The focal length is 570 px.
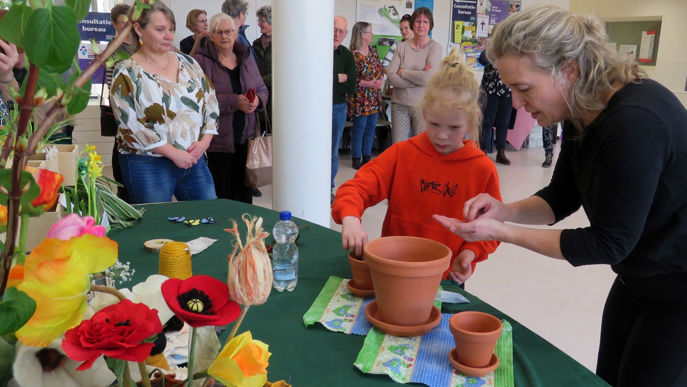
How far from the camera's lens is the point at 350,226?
1.45 metres

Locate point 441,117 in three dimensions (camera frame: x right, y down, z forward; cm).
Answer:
(28, -22, 165)

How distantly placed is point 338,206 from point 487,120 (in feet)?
16.8

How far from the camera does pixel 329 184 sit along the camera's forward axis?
9.73ft

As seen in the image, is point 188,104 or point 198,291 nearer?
point 198,291

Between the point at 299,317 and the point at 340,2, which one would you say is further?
the point at 340,2

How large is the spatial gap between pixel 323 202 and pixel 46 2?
2.59 metres

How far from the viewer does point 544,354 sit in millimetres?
1097

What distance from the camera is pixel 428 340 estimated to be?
1.13 metres

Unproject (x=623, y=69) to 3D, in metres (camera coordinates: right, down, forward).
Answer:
(0.57, -0.25, 1.15)

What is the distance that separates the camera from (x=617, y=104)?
1.08 m

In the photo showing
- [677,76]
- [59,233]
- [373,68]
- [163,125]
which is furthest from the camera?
[677,76]

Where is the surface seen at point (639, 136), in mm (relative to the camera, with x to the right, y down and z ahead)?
(547, -106, 1039)

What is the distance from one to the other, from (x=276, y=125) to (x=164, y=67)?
23.2 inches

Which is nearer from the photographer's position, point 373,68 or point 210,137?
point 210,137

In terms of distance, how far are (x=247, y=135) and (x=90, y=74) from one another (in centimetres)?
330

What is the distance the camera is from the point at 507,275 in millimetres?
3333

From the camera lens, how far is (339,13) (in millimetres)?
6626

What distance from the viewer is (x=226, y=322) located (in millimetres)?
516

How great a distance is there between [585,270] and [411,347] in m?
2.67

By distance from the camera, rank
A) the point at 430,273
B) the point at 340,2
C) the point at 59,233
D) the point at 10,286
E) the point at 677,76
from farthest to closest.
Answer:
the point at 677,76 → the point at 340,2 → the point at 430,273 → the point at 59,233 → the point at 10,286

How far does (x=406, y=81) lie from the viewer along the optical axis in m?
5.63

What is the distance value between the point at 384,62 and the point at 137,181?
13.6 ft
